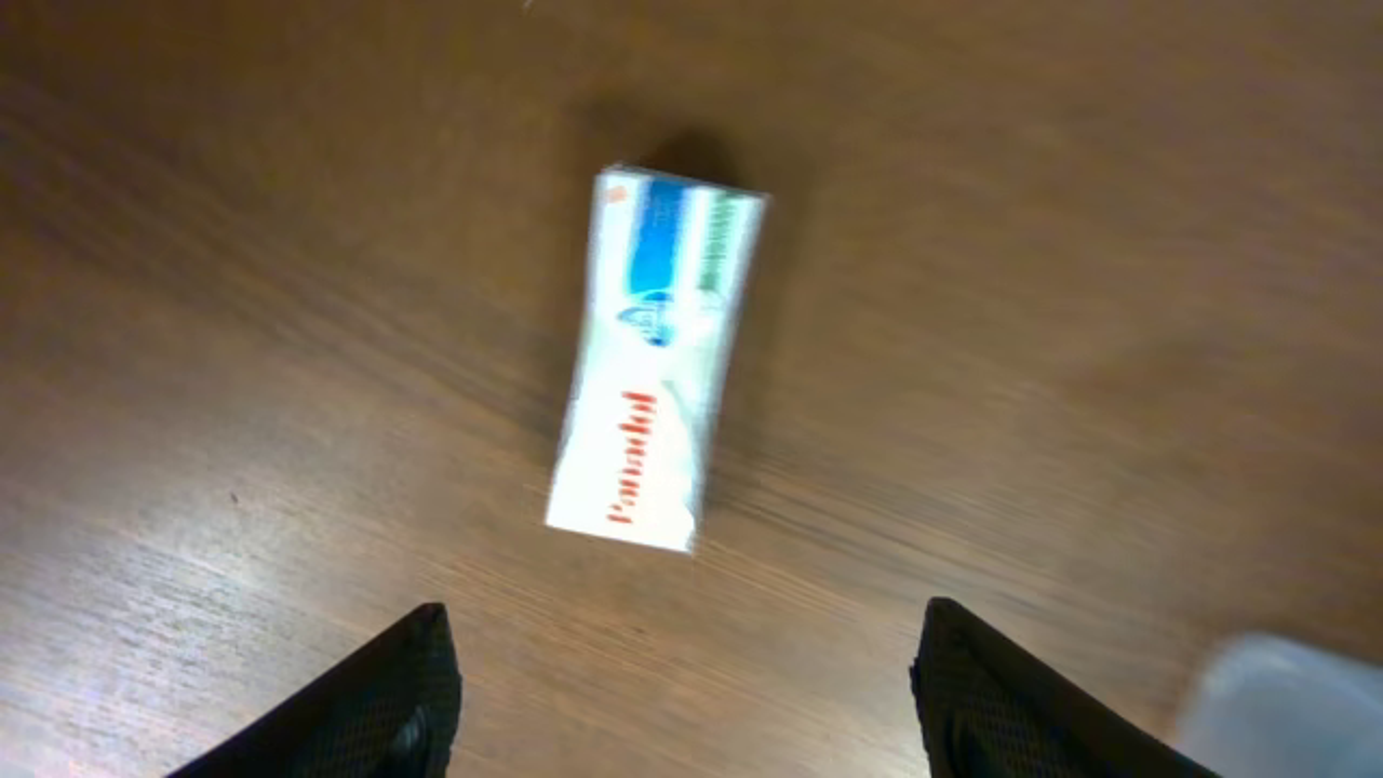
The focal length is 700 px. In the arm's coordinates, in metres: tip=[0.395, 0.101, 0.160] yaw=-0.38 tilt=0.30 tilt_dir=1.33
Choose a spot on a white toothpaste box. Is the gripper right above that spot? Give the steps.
White toothpaste box: at (651, 357)
Spot straight below the gripper: (709, 427)
Error right in the picture ≈ -0.019 m
Error up in the picture ≈ 0.024 m
Picture right, in the arm's axes = (cos(yaw), sin(yaw)) = (cos(-0.38), sin(-0.38)) = (0.929, -0.371)
Picture up, in the arm's axes = (-sin(yaw), cos(yaw)) = (0.371, 0.929)
Move = error right * picture right + error up * picture up = -0.019 * (0.929, -0.371) + 0.024 * (0.371, 0.929) = (-0.009, 0.029) m
Goal = tip + move = (0.395, 0.101) + (-0.009, 0.029) = (0.386, 0.130) m
Distance to move = sqrt((-0.009)^2 + 0.029^2) = 0.030 m
Lined up (within 0.02 m)? 0.030 >= 0.02, so no
